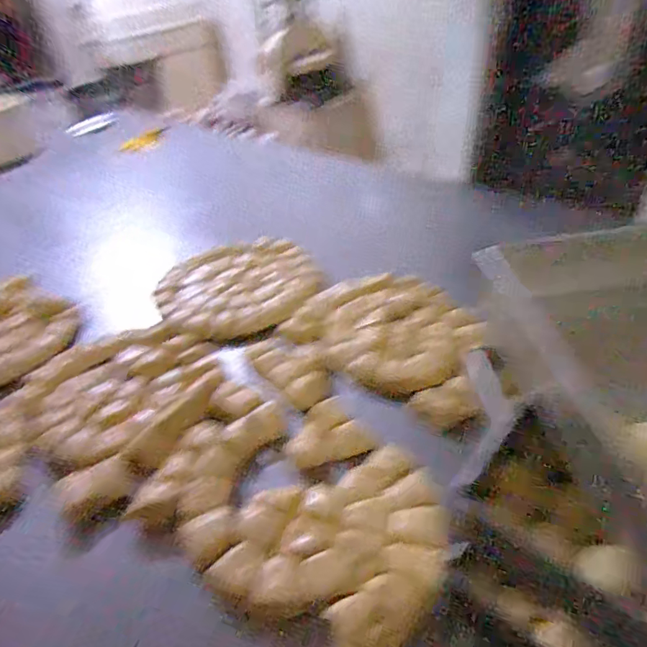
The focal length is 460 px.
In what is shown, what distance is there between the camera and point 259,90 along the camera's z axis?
226.9 centimetres

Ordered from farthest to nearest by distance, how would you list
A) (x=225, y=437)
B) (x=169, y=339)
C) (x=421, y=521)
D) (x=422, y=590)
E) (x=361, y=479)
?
(x=169, y=339) → (x=225, y=437) → (x=361, y=479) → (x=421, y=521) → (x=422, y=590)

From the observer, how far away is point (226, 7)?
1.944 metres

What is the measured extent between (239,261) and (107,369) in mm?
311

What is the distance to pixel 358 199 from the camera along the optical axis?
2.282m

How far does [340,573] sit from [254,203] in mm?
1731

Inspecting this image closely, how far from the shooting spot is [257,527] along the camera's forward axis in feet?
1.531

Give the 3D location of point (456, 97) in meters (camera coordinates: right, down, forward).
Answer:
(0.540, -0.920, 1.861)

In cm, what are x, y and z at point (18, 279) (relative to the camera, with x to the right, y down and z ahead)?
(-56.9, -8.3, 85.0)

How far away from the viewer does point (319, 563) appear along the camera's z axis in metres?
0.433

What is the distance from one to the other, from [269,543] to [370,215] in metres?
2.111

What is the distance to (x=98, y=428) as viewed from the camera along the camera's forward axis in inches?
22.99

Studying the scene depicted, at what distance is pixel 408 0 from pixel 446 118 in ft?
1.511

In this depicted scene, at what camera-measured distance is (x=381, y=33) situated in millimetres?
1896

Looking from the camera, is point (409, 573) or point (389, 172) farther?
point (389, 172)

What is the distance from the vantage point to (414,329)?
2.220 ft

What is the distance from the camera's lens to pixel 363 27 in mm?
1901

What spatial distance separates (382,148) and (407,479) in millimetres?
1906

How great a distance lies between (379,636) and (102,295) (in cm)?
98.7

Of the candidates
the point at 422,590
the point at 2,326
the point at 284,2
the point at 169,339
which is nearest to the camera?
the point at 422,590

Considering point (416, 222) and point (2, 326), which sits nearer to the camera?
point (2, 326)

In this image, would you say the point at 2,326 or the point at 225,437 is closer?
the point at 225,437

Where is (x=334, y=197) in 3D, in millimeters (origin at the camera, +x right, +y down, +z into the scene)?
(56, -618, 2230)
